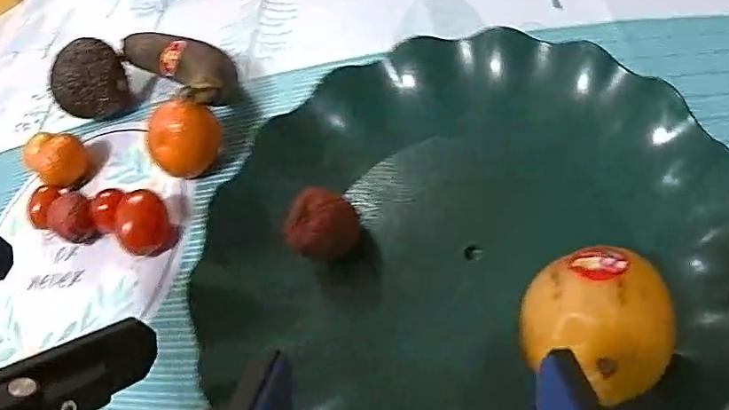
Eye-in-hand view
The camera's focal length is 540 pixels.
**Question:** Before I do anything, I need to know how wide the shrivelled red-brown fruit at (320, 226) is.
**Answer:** 0.032 metres

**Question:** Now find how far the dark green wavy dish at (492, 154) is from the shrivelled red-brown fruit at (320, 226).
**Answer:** 0.089 metres

